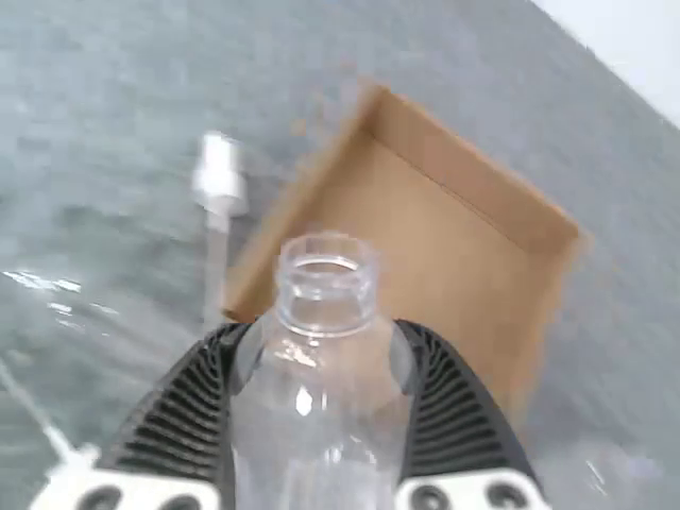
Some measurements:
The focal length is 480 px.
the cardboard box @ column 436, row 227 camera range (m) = 0.365
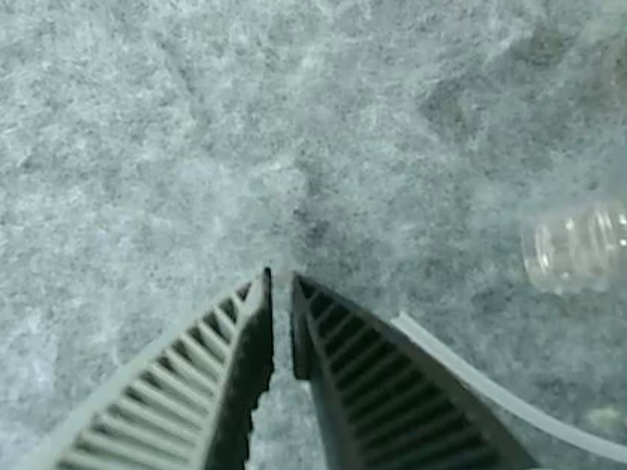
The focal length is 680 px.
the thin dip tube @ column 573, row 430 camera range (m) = 0.162
